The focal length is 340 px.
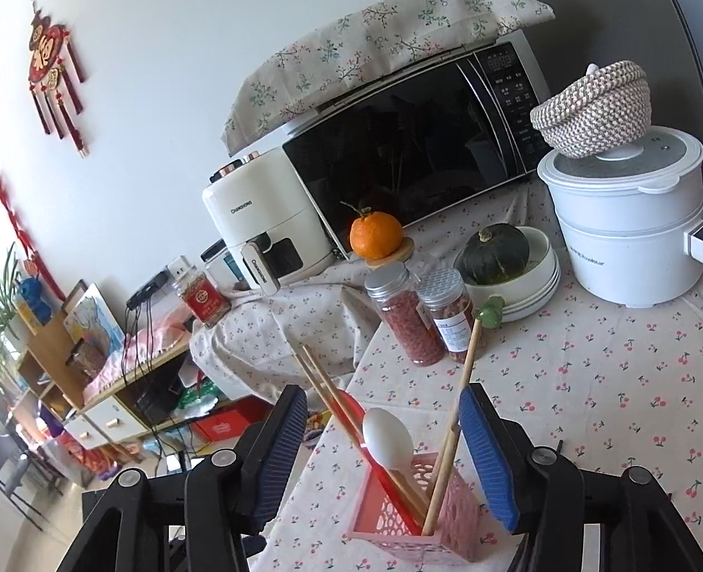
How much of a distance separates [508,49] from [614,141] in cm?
29.1

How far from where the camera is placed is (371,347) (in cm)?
57.7

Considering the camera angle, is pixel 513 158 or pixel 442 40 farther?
pixel 513 158

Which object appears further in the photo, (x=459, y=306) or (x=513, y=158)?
(x=513, y=158)

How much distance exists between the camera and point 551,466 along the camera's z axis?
0.066 metres

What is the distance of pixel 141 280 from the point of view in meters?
1.102

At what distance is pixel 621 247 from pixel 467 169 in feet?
1.057

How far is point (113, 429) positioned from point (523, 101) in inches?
69.16

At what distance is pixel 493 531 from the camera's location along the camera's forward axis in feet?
0.755

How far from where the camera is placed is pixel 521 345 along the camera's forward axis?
0.401m

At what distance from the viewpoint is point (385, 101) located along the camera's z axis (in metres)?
0.507

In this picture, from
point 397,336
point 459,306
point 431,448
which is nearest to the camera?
point 431,448

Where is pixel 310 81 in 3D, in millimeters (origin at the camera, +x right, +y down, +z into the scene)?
(-74, -331, 481)

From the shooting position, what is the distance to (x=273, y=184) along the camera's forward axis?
26.34 inches

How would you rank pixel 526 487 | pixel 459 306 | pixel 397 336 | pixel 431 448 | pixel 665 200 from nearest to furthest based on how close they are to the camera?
pixel 526 487 → pixel 665 200 → pixel 431 448 → pixel 459 306 → pixel 397 336

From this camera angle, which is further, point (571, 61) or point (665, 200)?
point (571, 61)

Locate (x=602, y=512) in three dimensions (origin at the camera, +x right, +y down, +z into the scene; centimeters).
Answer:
(6.0, 5.5, 5.2)

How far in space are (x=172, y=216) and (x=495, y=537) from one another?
1.143 meters

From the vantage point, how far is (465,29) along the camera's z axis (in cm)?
40.9

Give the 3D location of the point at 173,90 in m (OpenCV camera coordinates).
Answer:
(-0.547, -0.588, 0.806)

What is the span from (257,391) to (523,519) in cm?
81.3

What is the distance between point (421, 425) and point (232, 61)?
0.980m

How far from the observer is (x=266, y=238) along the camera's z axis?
0.699 meters
